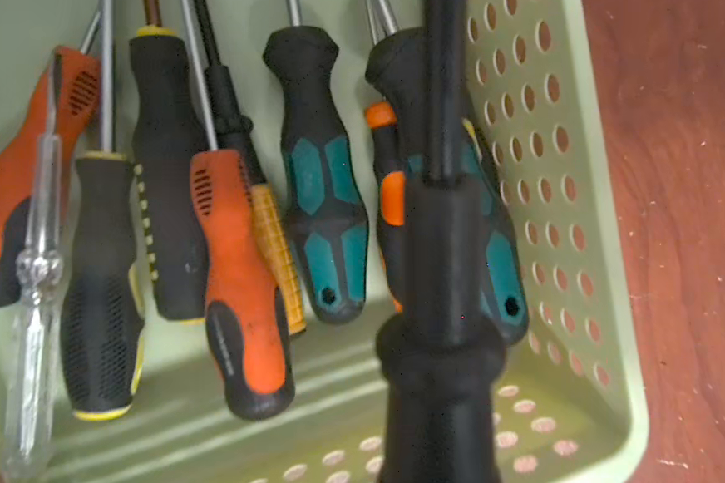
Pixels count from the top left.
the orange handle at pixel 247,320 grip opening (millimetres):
22
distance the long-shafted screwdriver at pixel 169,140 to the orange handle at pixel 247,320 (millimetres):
65
